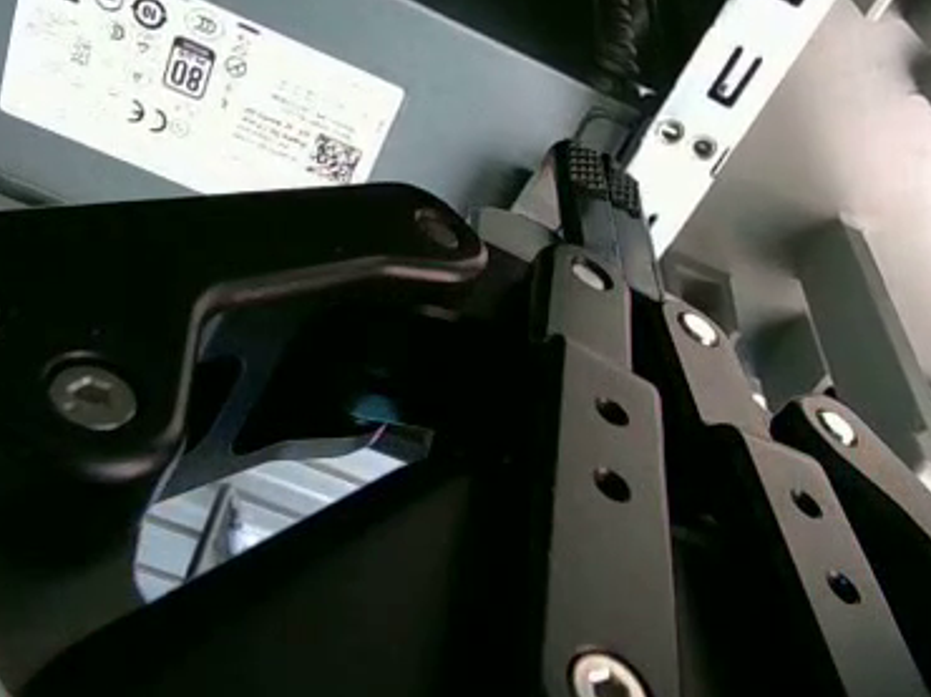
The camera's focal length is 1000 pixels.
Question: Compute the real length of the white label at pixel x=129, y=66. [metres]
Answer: 0.077

